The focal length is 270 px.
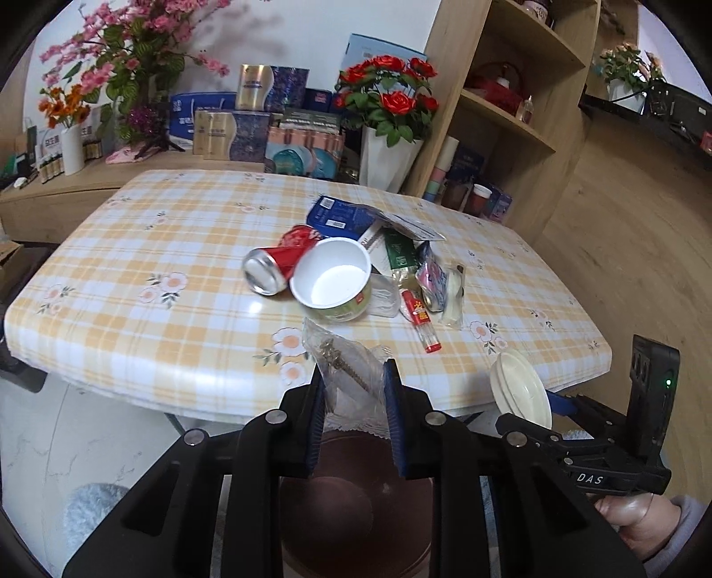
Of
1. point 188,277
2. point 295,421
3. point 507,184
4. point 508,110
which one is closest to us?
point 295,421

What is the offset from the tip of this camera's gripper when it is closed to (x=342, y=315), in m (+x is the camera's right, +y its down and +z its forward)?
(-0.012, -0.015, 0.156)

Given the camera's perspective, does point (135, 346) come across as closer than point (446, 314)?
Yes

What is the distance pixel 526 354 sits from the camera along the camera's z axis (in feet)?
1.174

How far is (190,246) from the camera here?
0.348 meters

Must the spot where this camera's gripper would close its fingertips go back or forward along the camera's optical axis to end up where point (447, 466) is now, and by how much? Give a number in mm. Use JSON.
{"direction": "back", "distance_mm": 76}

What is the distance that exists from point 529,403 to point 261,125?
2.921 feet

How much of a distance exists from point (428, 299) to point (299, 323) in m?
0.163

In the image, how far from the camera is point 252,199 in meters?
0.495

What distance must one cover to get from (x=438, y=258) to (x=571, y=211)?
0.670 meters

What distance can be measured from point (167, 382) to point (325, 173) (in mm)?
619

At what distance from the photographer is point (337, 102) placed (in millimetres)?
637

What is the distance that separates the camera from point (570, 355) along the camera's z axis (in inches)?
15.21

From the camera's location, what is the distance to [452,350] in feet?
1.077

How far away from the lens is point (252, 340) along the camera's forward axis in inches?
10.48

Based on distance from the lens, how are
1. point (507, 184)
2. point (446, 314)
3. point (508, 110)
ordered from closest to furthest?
point (446, 314) → point (508, 110) → point (507, 184)

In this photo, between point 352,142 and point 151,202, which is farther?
point 352,142

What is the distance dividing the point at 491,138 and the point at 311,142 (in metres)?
0.790

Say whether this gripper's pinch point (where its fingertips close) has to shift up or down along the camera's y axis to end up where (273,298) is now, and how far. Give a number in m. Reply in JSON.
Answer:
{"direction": "up", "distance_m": 0.032}

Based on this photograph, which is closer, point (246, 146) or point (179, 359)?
point (179, 359)

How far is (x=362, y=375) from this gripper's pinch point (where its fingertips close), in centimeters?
1.2

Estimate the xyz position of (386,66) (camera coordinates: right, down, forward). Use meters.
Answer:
(0.074, -0.530, 0.466)

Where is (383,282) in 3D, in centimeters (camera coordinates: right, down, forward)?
(3.8, -1.7, 35.8)

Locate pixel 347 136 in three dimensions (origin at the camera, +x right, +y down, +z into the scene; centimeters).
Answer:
(-2.2, -53.8, 81.3)

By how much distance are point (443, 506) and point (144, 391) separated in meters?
0.280

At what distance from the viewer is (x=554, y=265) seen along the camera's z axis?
30.69 inches

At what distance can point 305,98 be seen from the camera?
28.13 inches
